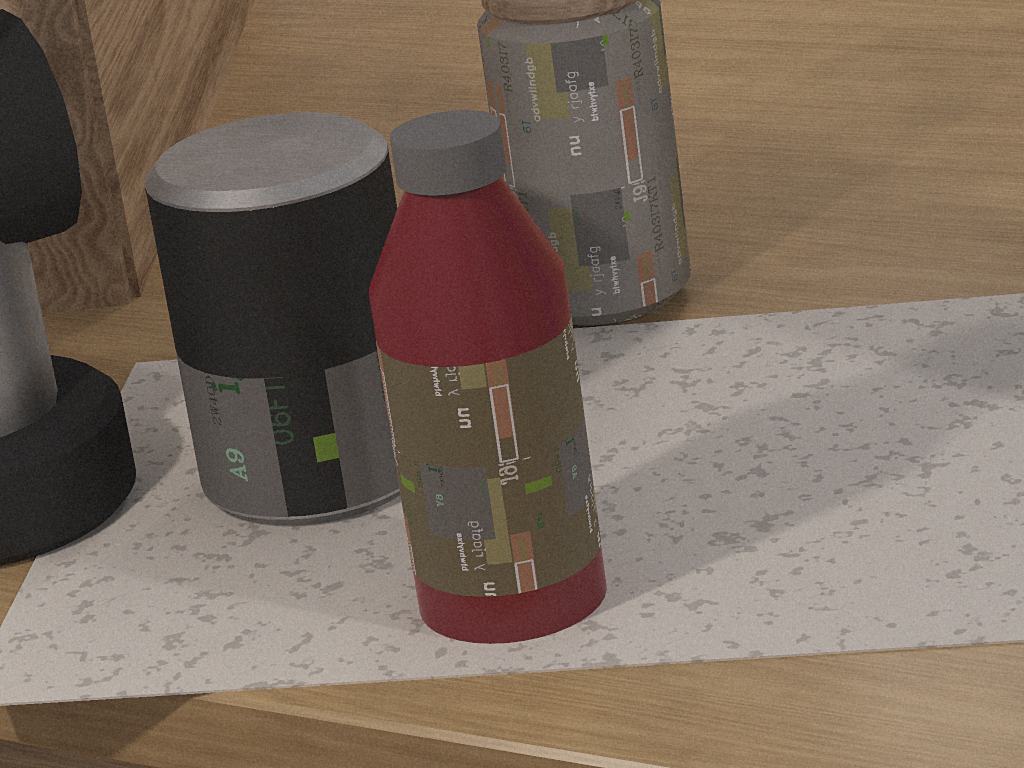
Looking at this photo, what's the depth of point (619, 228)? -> Approximately 1.062m.
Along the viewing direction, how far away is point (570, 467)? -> The camera is 0.873m from point (570, 467).
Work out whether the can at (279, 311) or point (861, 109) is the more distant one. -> I think point (861, 109).
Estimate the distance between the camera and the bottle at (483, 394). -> Close to 0.852m.
